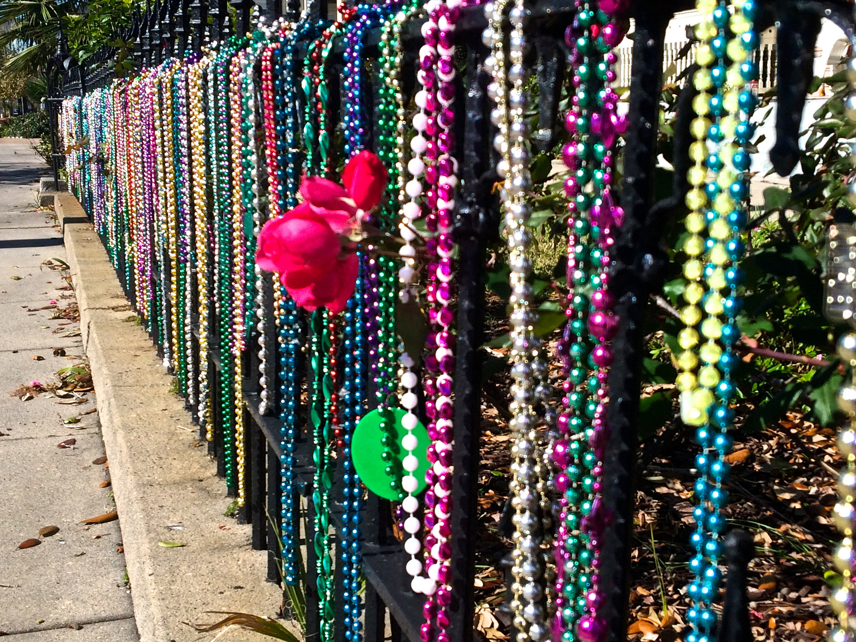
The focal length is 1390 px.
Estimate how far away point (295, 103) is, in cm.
146.3
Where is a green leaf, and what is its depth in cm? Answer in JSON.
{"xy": [412, 328], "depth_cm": 112.2}
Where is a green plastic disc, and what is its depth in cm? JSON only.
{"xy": [375, 449], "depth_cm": 120.1}
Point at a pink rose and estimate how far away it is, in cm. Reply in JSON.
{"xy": [319, 235], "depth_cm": 101.5}
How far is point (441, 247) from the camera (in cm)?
105.9
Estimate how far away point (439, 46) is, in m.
1.035
